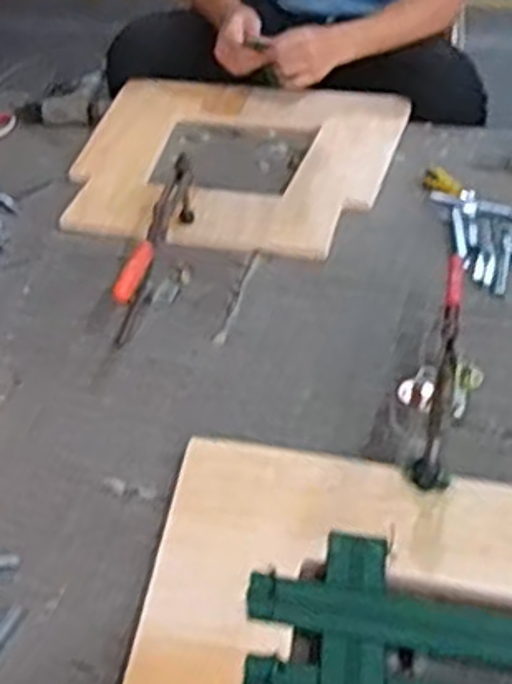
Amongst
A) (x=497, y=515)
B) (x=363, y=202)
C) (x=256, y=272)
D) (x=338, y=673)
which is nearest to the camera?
(x=338, y=673)

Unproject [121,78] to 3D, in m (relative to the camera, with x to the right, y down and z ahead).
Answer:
(-0.243, -0.478, 1.626)

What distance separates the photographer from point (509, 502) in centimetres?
85.8

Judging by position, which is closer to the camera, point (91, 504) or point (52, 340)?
point (91, 504)

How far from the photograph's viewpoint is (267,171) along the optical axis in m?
1.365

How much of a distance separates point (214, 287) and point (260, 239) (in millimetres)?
119

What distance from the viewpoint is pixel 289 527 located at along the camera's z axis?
83.0 cm

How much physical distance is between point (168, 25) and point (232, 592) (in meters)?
1.158

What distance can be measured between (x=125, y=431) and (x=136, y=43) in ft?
3.062

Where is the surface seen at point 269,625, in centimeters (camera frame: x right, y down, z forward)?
(0.8, 21.9, 75.8)

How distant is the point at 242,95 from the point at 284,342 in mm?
644

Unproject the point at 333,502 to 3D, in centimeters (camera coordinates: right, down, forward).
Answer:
(6.6, 14.0, 85.2)

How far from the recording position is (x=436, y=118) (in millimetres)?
1539

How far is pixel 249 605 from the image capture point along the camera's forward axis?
769 millimetres

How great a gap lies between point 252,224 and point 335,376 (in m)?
0.310

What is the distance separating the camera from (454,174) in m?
1.335

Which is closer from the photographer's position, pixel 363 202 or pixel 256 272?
pixel 256 272

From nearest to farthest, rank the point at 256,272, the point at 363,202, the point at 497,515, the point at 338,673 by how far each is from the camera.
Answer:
the point at 338,673, the point at 497,515, the point at 256,272, the point at 363,202

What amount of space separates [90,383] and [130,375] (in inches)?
1.75

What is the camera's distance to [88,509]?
2.822ft

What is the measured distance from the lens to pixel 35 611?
2.553 feet

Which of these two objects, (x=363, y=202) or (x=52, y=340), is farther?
(x=363, y=202)

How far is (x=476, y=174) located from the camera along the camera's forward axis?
4.369ft
